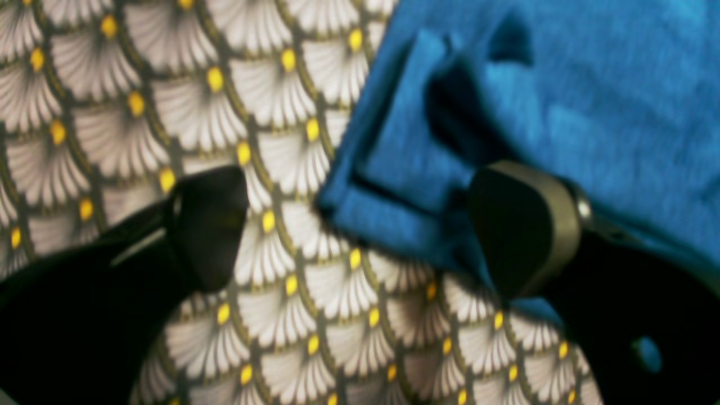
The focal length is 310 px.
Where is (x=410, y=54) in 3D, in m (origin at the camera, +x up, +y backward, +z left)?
(0.059, -0.120, -0.018)

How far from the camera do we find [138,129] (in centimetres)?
10.8

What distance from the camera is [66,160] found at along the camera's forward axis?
10.5 cm

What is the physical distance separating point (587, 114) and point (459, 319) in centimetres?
10.6

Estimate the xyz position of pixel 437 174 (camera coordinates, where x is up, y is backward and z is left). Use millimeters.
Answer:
(13, -126, -30)

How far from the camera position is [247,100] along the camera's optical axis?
116mm

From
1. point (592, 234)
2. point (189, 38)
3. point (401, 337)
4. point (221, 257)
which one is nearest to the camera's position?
point (592, 234)

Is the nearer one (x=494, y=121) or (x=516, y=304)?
(x=494, y=121)

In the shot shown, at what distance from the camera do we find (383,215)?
12.6 centimetres

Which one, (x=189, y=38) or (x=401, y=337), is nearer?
(x=189, y=38)

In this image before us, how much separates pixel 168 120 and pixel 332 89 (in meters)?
0.061

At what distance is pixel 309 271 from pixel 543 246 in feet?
0.289

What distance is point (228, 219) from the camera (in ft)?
0.281

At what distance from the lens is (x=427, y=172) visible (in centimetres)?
12.5

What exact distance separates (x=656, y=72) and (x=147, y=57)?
226 mm

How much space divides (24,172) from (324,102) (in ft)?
0.353

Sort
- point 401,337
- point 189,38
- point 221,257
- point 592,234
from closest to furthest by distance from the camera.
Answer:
point 592,234
point 221,257
point 189,38
point 401,337

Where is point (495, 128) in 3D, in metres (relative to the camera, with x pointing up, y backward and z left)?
(0.028, -0.111, -0.047)

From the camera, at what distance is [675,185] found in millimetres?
128

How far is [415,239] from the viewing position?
0.423 ft

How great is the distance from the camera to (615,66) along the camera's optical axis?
14.3 cm

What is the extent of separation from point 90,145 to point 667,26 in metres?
0.261

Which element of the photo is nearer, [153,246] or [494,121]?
[153,246]
